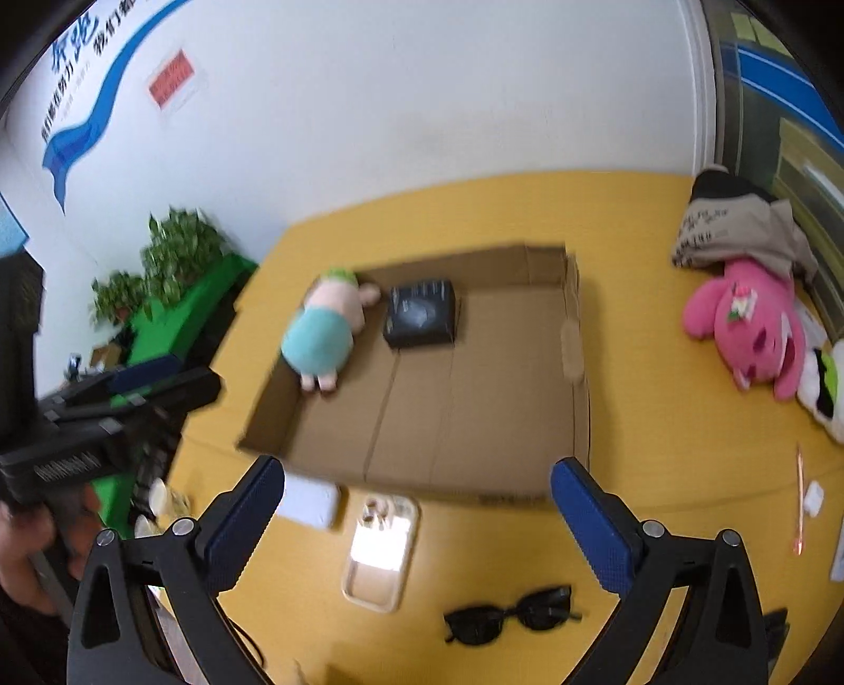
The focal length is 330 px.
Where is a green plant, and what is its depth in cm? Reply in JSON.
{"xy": [185, 246], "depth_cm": 92.4}
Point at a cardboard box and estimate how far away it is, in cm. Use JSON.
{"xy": [479, 417], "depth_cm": 40.0}
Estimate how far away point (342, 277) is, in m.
0.513
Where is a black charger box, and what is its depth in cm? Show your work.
Pixel: (420, 310)
Opposite edges: (386, 317), (456, 310)
Span in the image = √((456 - 386)² + (317 - 310)²) = 70 px
Actual span ≈ 10.6 cm
Depth = focal length × actual span / span in the image = 330 × 10.6 / 70 = 50.0 cm
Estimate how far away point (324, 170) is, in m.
0.812
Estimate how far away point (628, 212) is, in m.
0.517
